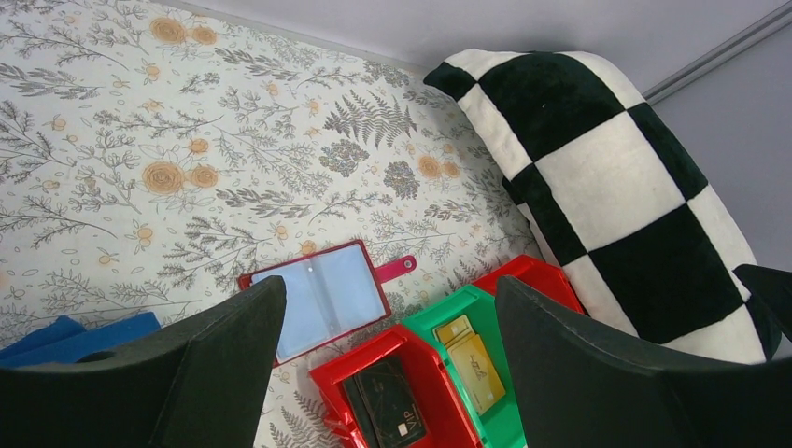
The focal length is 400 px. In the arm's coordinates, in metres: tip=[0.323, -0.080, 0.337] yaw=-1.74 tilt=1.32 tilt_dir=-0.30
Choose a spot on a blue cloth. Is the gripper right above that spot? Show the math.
Blue cloth: pixel (67, 350)
Going straight down, the gripper lands at: (250, 359)
Error right in the picture ≈ -0.146 m
Error up in the picture ≈ -0.005 m, ignoring height (the point only appears above the landing spot because of the viewpoint)
Picture right, in the arm's axes = (cos(yaw), sin(yaw)) = (cos(-1.74), sin(-1.74)) = (-0.168, -0.986)
Picture up, in the arm's axes = (-sin(yaw), cos(yaw)) = (0.986, -0.168)
Move = error right · picture right + error up · picture up = -0.146 · (-0.168, -0.986) + (-0.005) · (0.986, -0.168) = (0.020, 0.145) m
Goal = tip + move = (0.323, -0.080) + (0.020, 0.145) = (0.343, 0.065) m
Distance to move = √(0.020² + 0.145²) = 0.146 m
Lined up (within 0.02 m)? 0.146 ≥ 0.02, so no
